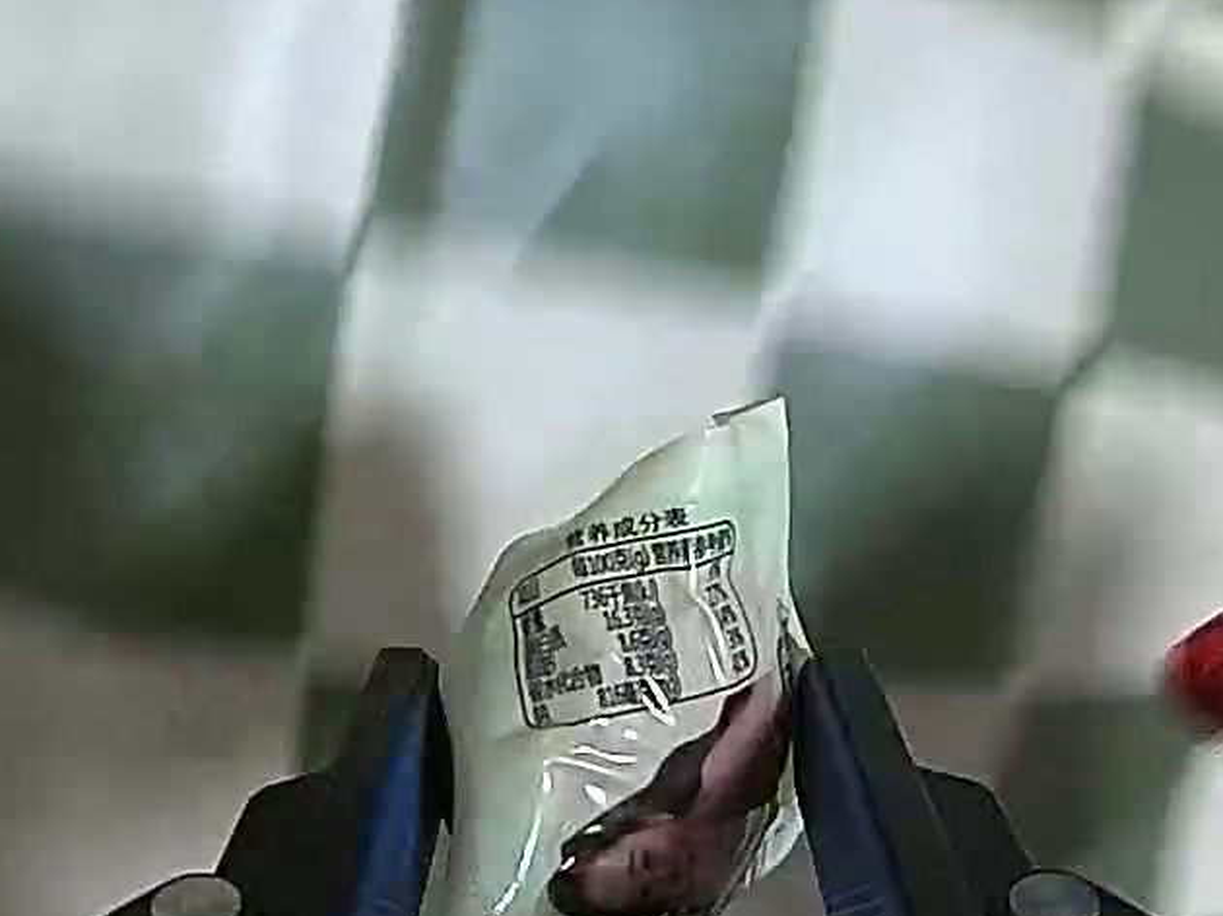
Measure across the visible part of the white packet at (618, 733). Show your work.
Actual span ≈ 3.6 cm
Opposite edges: (446, 712), (785, 754)
Span in pixels = √((785 − 446)² + (754 − 712)²) = 342 px
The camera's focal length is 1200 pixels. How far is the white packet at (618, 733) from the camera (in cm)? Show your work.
Distance from the camera = focal length × actual span ÷ span in pixels = 1200 × 3.6 ÷ 342 = 12.6 cm
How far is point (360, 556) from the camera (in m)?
0.20
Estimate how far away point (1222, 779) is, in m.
0.27
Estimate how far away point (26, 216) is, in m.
0.18
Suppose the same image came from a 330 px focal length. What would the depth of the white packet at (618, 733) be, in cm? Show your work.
Distance from the camera = focal length × actual span ÷ span in pixels = 330 × 3.6 ÷ 342 = 3.5 cm
